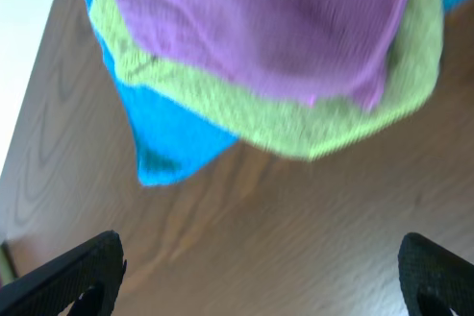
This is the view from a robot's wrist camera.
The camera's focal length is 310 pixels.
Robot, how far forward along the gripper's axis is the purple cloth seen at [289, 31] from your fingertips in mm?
89 mm
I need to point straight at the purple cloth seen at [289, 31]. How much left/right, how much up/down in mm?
right by 15 mm, up by 57 mm
